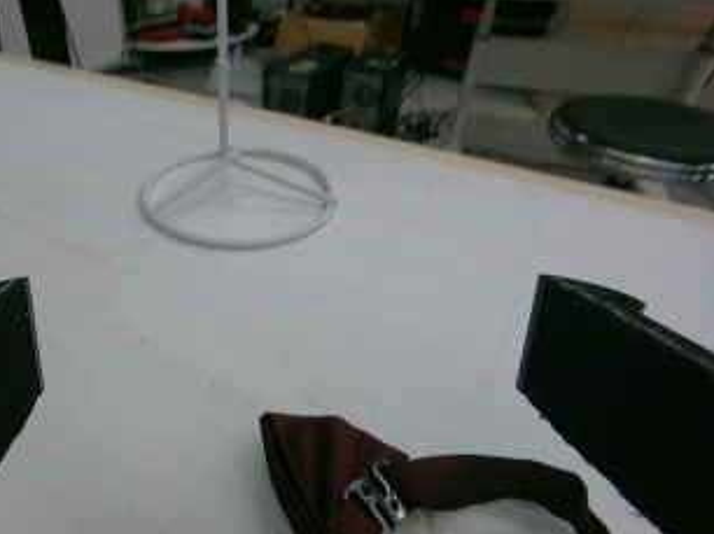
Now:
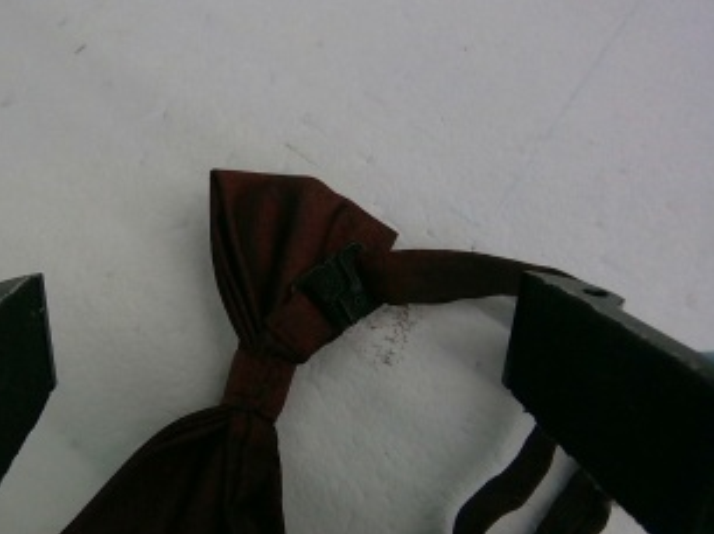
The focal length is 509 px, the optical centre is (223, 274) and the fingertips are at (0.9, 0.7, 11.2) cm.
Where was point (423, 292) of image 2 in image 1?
[443, 493]
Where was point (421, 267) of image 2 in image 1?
[435, 470]
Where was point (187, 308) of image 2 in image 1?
out of view
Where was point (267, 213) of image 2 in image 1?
[307, 444]
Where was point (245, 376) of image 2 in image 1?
out of view
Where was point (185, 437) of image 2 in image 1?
out of view
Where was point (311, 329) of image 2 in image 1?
[367, 528]
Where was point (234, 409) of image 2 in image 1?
out of view
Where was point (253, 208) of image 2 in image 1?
[297, 440]
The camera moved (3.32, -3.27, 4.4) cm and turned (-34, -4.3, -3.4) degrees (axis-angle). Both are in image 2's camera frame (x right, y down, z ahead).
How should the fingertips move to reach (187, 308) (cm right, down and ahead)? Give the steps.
Same point in image 1: out of view, so can't triangulate
Depth ≈ 15.4 cm
Right of the camera = (x - centre x) × depth / focal length = (187 - 223) × 15.4 / 509 = -1.1 cm
Down from the camera = (y - centre y) × depth / focal length = (308 - 274) × 15.4 / 509 = 1.0 cm
Offset = (right, down, depth) - fingertips = (-1.1, 1.0, 15.4) - (0.9, 0.7, 11.2) = (-2.0, 0.3, 4.2) cm
Between the fingers? no
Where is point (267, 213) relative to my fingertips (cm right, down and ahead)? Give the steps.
Same point in image 1: (307, 444)
Lens distortion: small
Without the rotation = (307, 444) rotated by (34, 4.3, 3.4) degrees = (345, 139)
Disparity in x = 345 - 267 = 78 px
Pixels from centre = 345 - 223 = 122 px
Depth = (focal length × move right - pixels from centre × move ahead) / disparity = (509 × 3.32 - 122 × 4.4) / 78 = (1689.88 - 536.8) / 78 = 1153.08 / 78 = 14.8 cm
Right of the camera = (x - centre x) × depth / focal length = (267 - 223) × 14.8 / 509 = 1.3 cm
Down from the camera = (y - centre y) × depth / focal length = (213 - 274) × 14.8 / 509 = -1.8 cm
Offset = (right, down, depth) - fingertips = (1.3, -1.8, 14.8) - (0.9, 0.7, 11.2) = (0.4, -2.5, 3.6) cm
Between the fingers? no
